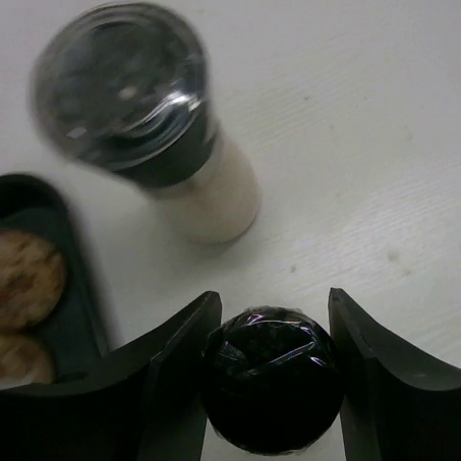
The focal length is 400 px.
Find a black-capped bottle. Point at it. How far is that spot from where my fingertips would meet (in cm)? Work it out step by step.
Where the fingertips would meet: at (274, 299), depth ≈ 14.9 cm
Black-capped bottle: at (271, 382), depth ≈ 10.7 cm
Forward = object depth − fingertip depth = 10.7 − 14.9 = -4.2 cm
Right of the fingertips ≈ 0.1 cm
Down from the fingertips ≈ 1.7 cm
Total distance = √(forward² + right² + down²) = √((-4.2)² + 0.1² + 1.7²) = 4.5 cm
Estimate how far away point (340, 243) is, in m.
0.251
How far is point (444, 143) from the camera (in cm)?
26.0
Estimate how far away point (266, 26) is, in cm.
28.9
